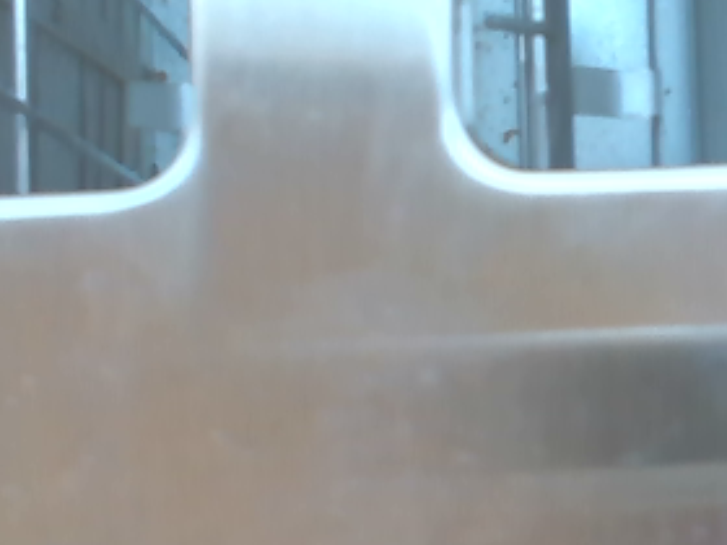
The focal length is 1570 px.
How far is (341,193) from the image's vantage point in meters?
0.11

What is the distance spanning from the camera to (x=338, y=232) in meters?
0.11

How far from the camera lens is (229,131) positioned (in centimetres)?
11.5

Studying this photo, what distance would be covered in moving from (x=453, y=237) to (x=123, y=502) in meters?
0.03

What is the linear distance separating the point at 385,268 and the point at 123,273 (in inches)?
0.75

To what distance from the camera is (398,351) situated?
0.369ft

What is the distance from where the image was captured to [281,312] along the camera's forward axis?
11.4cm

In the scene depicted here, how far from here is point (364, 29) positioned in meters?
0.12

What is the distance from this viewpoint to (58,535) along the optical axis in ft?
0.38

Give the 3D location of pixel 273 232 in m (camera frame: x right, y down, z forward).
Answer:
(-0.006, -0.003, 0.114)

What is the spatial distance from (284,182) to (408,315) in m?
0.01

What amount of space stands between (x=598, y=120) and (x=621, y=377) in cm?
15.6

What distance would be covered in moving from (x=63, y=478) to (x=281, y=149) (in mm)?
28

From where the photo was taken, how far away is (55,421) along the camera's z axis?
0.378 feet

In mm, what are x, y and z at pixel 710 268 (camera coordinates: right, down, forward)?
(25, 0, 110)

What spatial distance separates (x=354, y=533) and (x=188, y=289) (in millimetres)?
21

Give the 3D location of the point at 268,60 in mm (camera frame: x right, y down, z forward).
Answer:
(-7, -15, 116)

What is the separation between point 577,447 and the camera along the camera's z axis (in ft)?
0.36
